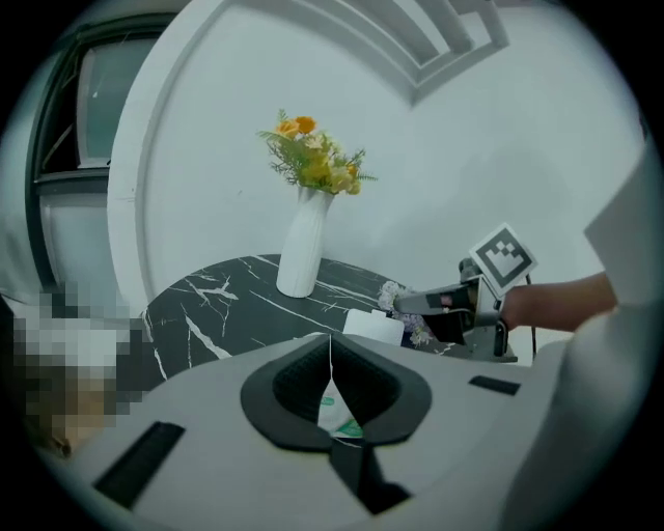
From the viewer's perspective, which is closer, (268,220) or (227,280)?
(227,280)

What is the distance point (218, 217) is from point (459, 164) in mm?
891

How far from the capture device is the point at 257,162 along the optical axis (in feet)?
1.360

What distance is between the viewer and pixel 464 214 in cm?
45.6

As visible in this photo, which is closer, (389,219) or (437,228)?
(437,228)

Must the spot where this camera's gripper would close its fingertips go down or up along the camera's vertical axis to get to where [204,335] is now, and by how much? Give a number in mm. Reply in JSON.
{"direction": "down", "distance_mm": 57}

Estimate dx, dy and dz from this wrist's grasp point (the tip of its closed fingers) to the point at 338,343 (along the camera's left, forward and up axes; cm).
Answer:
(0.3, -1.7, 0.2)

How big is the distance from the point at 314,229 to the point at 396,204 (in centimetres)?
56.7

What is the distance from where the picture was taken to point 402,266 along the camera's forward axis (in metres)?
0.674

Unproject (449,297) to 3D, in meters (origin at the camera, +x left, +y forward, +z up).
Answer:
(-0.150, 0.167, -0.044)

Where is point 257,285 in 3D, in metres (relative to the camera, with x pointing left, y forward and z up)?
(0.174, 0.350, -0.055)

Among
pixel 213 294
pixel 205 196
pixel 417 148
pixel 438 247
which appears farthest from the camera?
pixel 417 148

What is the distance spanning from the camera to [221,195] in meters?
0.400

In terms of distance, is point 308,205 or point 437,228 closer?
point 308,205

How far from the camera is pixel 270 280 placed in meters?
0.388

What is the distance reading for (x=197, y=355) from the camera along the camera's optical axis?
15.3 centimetres

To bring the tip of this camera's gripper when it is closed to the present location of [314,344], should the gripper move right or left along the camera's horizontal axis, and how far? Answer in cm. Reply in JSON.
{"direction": "left", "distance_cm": 1.8}

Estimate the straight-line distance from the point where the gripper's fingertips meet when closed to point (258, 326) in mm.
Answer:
196

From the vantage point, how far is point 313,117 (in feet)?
1.389

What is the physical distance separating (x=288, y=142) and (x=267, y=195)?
30.9 centimetres

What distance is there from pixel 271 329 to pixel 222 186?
0.439 metres

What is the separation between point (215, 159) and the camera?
34.5 cm

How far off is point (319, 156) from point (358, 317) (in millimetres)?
278

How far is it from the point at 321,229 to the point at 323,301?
0.171 m

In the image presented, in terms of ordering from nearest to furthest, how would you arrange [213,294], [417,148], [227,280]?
[213,294]
[227,280]
[417,148]

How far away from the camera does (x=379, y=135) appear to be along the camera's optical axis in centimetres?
56.8

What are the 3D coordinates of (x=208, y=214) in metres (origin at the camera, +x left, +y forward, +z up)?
(0.380, 0.399, 0.150)
